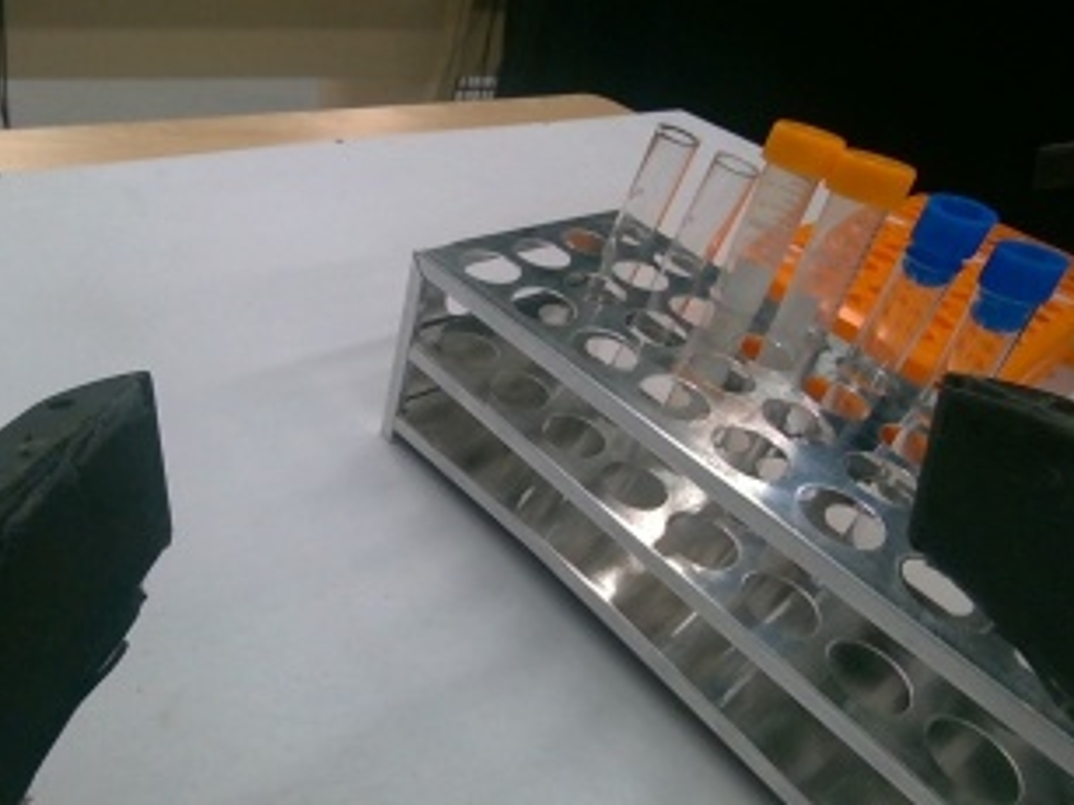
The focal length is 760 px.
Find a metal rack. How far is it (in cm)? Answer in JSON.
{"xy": [939, 726], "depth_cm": 15.0}
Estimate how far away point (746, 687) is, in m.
0.187
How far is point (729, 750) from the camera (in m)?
0.192
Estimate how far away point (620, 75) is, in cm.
150.2
